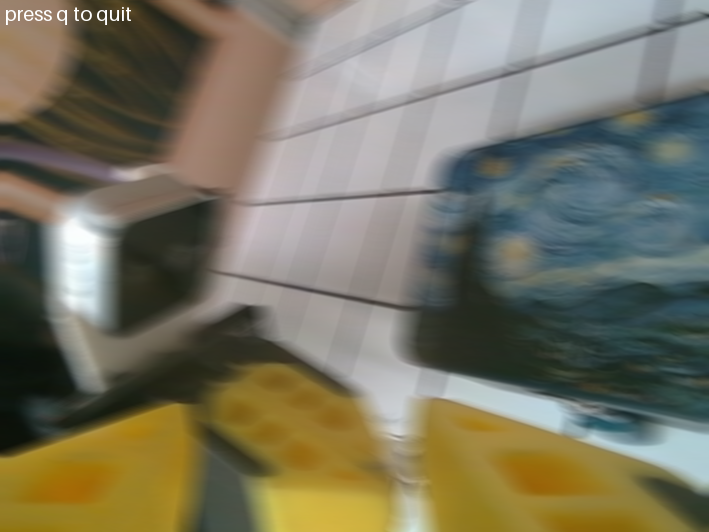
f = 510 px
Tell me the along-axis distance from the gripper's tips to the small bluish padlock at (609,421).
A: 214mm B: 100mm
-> B: 100mm
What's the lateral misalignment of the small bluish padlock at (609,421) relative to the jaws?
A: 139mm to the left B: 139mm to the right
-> B: 139mm to the right
